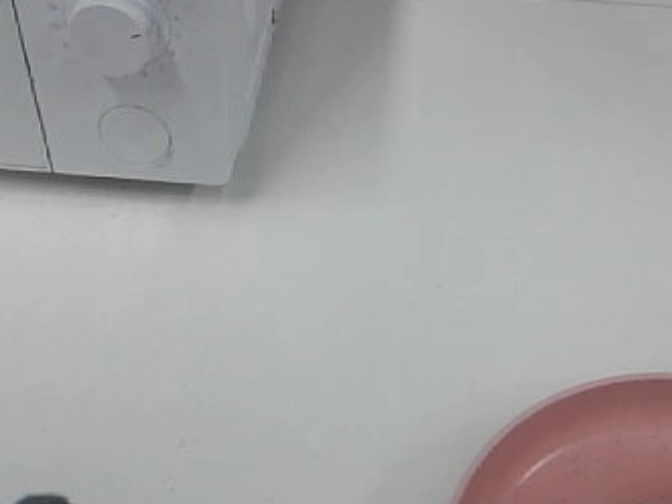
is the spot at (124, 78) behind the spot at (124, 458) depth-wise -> Yes.
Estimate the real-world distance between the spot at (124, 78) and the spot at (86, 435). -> Approx. 6.7 in.
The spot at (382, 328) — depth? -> Approx. 18.8 in.
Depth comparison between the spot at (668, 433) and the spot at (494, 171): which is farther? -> The spot at (494, 171).
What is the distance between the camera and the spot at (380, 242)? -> Approx. 20.5 in.
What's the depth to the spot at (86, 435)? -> Approx. 16.8 in.
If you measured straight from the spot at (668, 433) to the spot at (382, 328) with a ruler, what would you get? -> Approx. 5.4 in.
